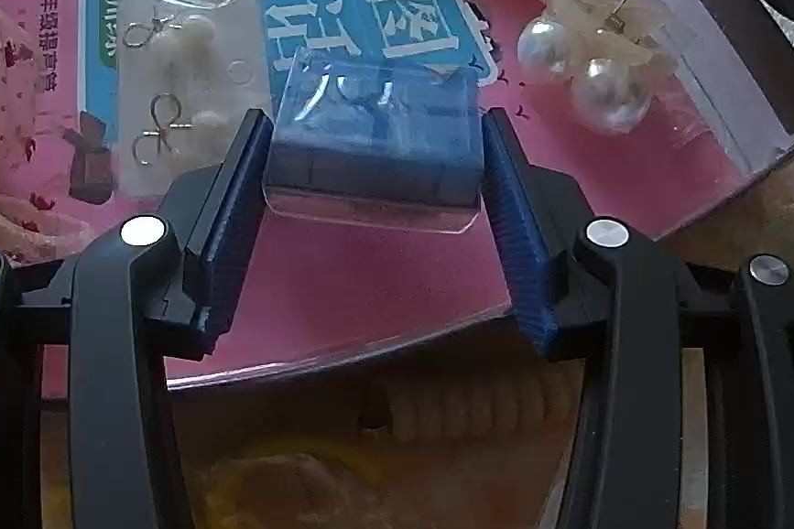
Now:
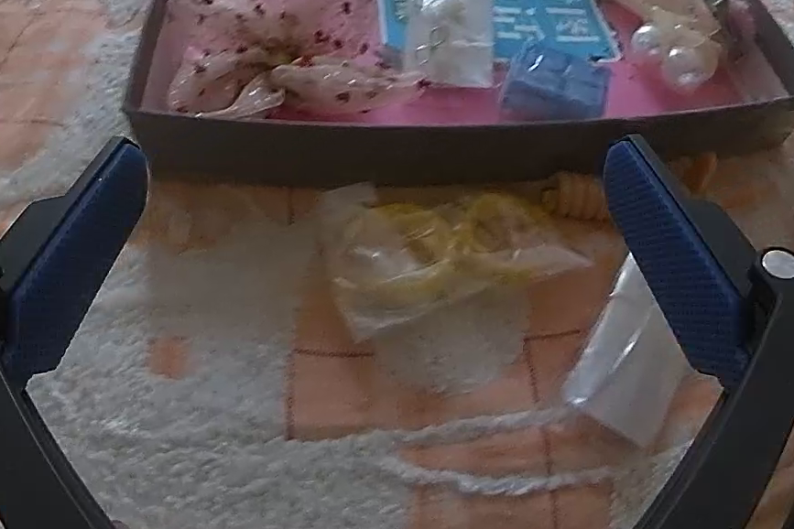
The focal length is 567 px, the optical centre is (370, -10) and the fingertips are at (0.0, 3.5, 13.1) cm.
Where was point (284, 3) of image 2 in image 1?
out of view
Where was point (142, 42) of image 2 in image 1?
out of view
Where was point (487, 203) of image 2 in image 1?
[259, 473]
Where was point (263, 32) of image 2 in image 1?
out of view
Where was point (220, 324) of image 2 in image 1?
out of view
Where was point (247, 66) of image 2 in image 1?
out of view
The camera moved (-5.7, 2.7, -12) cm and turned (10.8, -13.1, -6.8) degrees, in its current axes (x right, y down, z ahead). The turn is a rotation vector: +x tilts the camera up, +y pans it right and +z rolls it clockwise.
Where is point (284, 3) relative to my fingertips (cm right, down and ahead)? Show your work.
Match in image 1: out of view, so can't triangulate
Depth by eye ≈ 24.2 cm
Right of the camera = (x − centre x) × depth ÷ focal length = (284 − 370) × 24.2 ÷ 567 = -3.7 cm
Down from the camera = (y − centre y) × depth ÷ focal length = (3 − (-10)) × 24.2 ÷ 567 = 0.6 cm
From the fingertips = (right, down, depth) − fingertips = (-3.7, 0.6, 24.2) − (0.0, 3.5, 13.1) = (-3.7, -2.9, 11.1) cm
Is that point where the fingertips would close? no
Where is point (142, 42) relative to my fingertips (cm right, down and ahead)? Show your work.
Match in image 1: out of view, so can't triangulate
Depth by eye ≈ 20.0 cm
Right of the camera ≈ -8.6 cm
Down from the camera ≈ 2.0 cm
From the fingertips = (right, down, depth) − fingertips = (-8.6, 2.0, 20.0) − (0.0, 3.5, 13.1) = (-8.6, -1.5, 6.9) cm
Is that point where the fingertips would close? no
